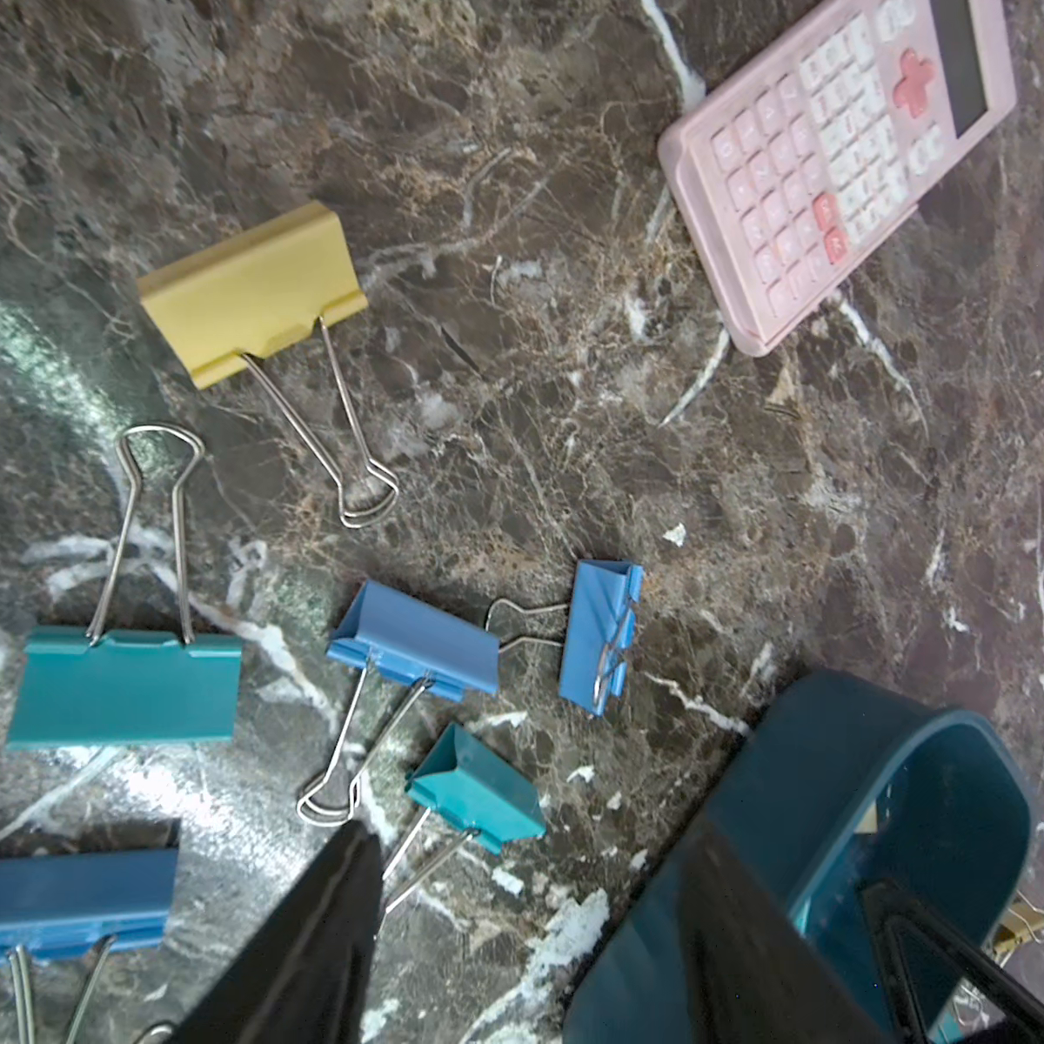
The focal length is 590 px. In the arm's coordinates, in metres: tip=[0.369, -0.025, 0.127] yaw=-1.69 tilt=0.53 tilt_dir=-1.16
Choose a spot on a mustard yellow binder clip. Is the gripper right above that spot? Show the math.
Mustard yellow binder clip: pixel (265, 288)
Where the gripper would land: (391, 645)
Offset right in the image: about -0.025 m
Offset up in the image: about 0.093 m
Image right, in the arm's axes = (cos(yaw), sin(yaw)) = (cos(-1.69), sin(-1.69)) = (-0.119, -0.993)
Image up, in the arm's axes = (-sin(yaw), cos(yaw)) = (0.993, -0.119)
Move = offset right * image right + offset up * image up = -0.025 * (-0.119, -0.993) + 0.093 * (0.993, -0.119) = (0.095, 0.014) m
New position = tip + move = (0.369, -0.025) + (0.095, 0.014) = (0.464, -0.011) m
Distance to move = sqrt(0.095^2 + 0.014^2) = 0.096 m
Lined up (within 0.02 m)? 0.096 >= 0.02, so no
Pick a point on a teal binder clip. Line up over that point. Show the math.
Teal binder clip: pixel (109, 686)
Where the gripper would land: (391, 645)
Offset right in the image: about -0.071 m
Offset up in the image: about -0.002 m
Image right, in the arm's axes = (cos(yaw), sin(yaw)) = (cos(-1.69), sin(-1.69)) = (-0.119, -0.993)
Image up, in the arm's axes = (-sin(yaw), cos(yaw)) = (0.993, -0.119)
Move = offset right * image right + offset up * image up = -0.071 * (-0.119, -0.993) + (-0.002) * (0.993, -0.119) = (0.006, 0.071) m
New position = tip + move = (0.369, -0.025) + (0.006, 0.071) = (0.375, 0.046) m
Distance to move = sqrt(0.006^2 + 0.071^2) = 0.071 m
Lined up to begin with (within 0.02 m)? 0.071 >= 0.02, so no
